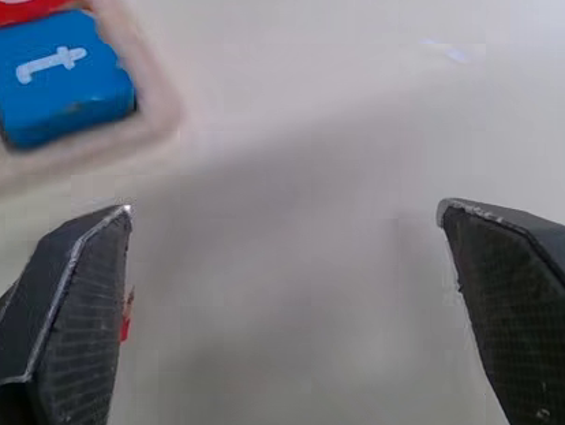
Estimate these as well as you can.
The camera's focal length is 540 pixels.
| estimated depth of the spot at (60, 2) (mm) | 137 |
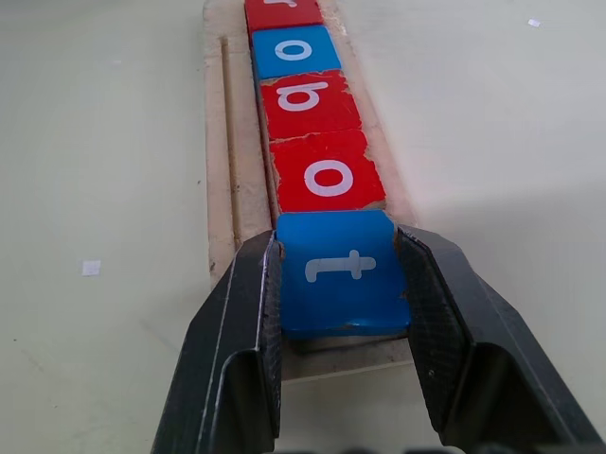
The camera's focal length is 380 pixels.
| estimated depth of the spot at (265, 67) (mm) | 129 |
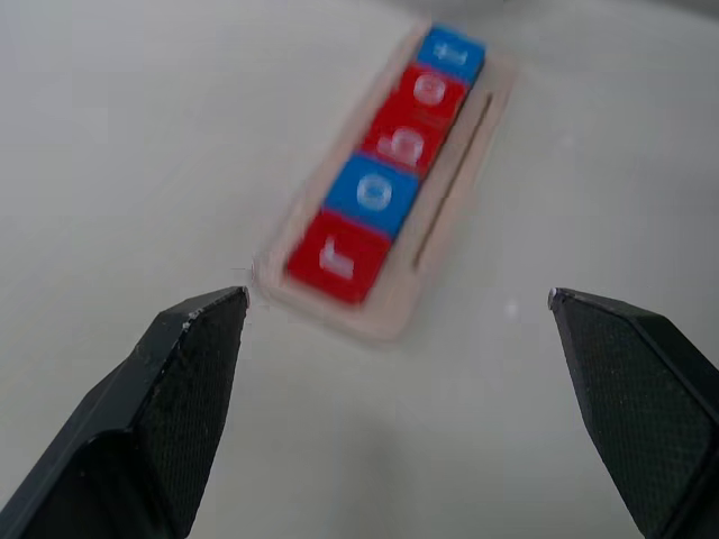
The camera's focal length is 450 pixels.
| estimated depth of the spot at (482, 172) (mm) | 198 |
